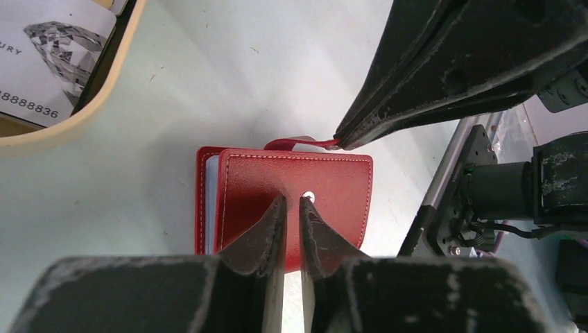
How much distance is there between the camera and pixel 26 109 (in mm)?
103

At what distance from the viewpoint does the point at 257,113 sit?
19.3cm

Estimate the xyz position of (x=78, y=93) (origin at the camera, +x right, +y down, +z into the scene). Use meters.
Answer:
(-0.082, -0.028, 0.112)

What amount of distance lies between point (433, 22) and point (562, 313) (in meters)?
0.713

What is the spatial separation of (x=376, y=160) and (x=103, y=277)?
0.823ft

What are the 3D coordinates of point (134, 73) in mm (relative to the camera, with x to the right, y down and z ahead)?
(-82, -48, 150)

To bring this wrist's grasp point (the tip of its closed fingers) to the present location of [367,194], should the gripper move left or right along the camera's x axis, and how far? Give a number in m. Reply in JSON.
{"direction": "right", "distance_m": 0.047}

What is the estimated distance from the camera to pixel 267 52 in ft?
0.664

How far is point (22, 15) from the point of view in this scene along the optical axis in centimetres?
10.5

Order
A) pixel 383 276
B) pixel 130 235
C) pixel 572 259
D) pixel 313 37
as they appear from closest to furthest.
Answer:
pixel 383 276, pixel 130 235, pixel 313 37, pixel 572 259

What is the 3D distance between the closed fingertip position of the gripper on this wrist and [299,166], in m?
0.021

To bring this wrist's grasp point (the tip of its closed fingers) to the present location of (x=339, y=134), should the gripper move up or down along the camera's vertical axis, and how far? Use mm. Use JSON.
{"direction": "up", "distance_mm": 34}

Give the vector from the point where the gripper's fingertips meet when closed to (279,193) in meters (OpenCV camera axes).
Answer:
(-0.007, -0.004, 0.004)

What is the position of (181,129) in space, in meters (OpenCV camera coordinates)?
(-0.062, -0.021, 0.162)

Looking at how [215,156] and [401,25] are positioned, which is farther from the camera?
[215,156]

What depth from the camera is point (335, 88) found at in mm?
241

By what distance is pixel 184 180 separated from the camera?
0.160 metres

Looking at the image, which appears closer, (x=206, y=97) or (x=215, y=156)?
(x=215, y=156)

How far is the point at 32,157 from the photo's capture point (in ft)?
0.402

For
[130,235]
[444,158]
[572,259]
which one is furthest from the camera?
[572,259]

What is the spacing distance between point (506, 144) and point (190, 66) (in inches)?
19.05

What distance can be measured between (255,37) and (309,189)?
0.109 metres

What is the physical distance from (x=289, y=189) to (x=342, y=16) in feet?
0.583

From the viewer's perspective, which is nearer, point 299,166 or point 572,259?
point 299,166

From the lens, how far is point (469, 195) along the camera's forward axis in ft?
1.079

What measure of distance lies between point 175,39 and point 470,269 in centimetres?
17.8

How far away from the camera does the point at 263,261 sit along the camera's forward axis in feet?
0.234
